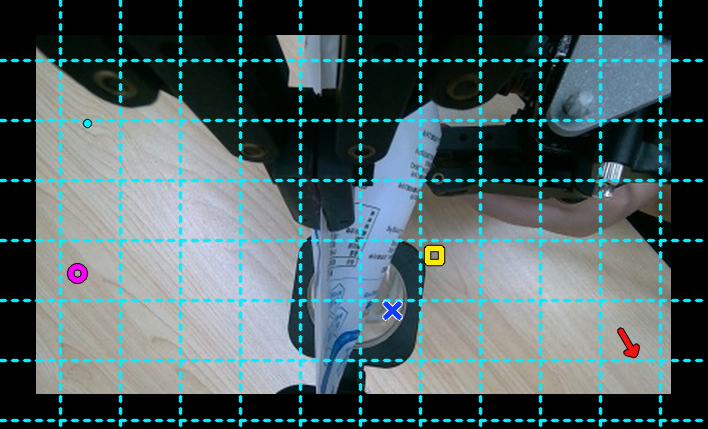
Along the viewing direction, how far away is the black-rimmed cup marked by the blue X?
0.185 m.

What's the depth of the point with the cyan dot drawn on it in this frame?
0.275 m.

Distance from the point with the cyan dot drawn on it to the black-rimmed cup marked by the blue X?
0.296 m.

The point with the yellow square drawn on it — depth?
0.265 m.

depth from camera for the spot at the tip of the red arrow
0.260 m.

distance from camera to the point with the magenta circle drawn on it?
0.271 m.

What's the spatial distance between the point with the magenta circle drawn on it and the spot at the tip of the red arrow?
0.462 m.

